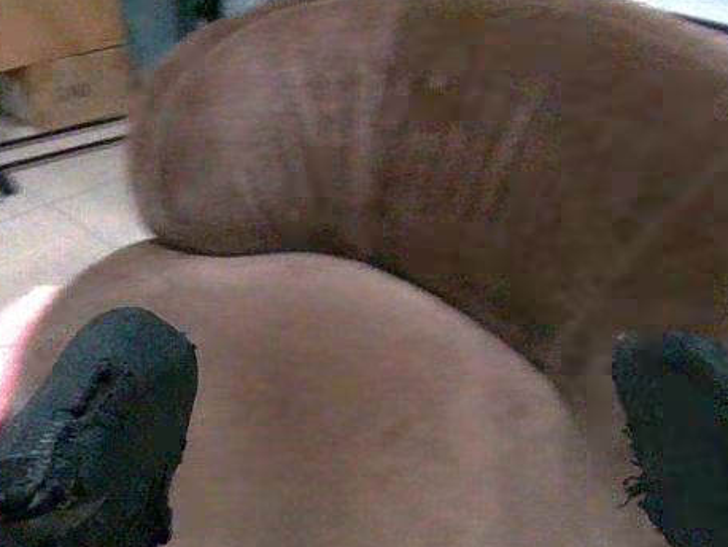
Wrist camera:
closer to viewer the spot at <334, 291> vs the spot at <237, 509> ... the spot at <237, 509>
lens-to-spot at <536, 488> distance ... 0.593 meters
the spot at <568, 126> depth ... 0.691 meters
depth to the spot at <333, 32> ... 0.812 meters
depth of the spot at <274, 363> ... 0.655 meters
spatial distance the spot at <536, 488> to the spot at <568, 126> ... 0.371 meters
